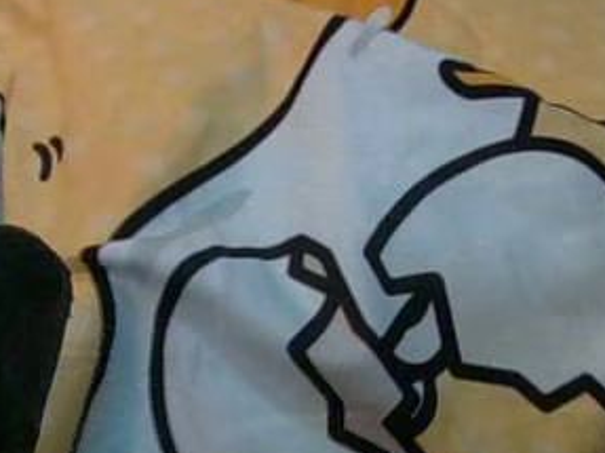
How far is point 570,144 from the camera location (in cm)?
31.8

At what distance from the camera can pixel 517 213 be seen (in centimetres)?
30.9

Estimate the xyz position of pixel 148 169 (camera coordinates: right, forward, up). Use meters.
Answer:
(-0.058, 0.317, 0.021)

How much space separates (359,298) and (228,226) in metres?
0.05

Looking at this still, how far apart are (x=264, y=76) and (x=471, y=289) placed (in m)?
0.12

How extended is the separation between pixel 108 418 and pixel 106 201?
77 mm

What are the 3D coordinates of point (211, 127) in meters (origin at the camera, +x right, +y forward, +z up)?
(-0.036, 0.332, 0.039)

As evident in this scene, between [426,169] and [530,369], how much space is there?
0.260 feet

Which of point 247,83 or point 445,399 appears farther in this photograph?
point 247,83

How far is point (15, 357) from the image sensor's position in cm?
8.6

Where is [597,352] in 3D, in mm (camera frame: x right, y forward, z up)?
(101, 296, -43)

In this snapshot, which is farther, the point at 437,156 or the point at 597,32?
the point at 597,32

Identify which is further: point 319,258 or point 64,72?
point 64,72

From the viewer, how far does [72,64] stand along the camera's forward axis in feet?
1.25

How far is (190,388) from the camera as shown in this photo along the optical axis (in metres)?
0.29

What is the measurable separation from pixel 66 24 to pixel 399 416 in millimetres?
249

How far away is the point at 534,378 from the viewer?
29.4 cm

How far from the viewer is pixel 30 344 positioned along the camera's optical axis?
0.295 ft

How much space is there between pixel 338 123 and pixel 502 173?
0.07 m

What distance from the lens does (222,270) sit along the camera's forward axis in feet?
0.95

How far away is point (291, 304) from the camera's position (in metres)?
0.29
